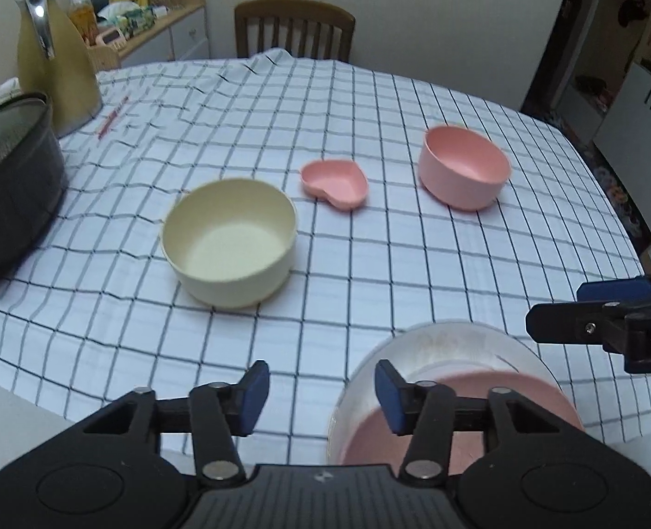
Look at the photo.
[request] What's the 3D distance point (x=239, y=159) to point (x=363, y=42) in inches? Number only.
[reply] 40.0
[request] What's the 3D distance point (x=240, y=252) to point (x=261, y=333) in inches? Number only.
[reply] 3.4
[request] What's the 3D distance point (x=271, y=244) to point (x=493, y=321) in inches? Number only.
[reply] 8.9
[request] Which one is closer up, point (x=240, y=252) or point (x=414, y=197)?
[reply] point (x=240, y=252)
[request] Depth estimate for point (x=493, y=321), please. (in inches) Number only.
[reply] 11.9
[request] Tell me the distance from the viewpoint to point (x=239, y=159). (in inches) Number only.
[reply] 16.0
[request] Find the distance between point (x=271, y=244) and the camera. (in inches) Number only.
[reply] 12.8
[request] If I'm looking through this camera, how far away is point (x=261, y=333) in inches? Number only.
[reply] 10.9
